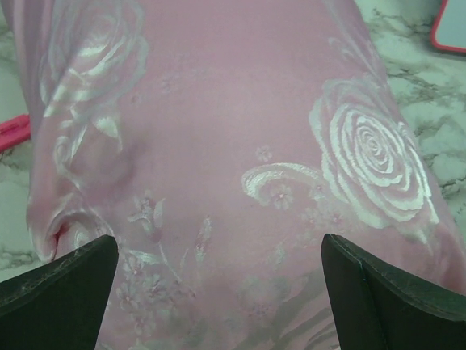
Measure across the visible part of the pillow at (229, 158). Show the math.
Real size ≈ 32.1 cm
Edge pixels: (30, 229), (394, 101)
Size in the image = √((394 - 30)² + (229 - 101)²) = 386 px
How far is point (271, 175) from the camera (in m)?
0.222
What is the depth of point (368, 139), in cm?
25.7
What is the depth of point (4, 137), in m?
0.391
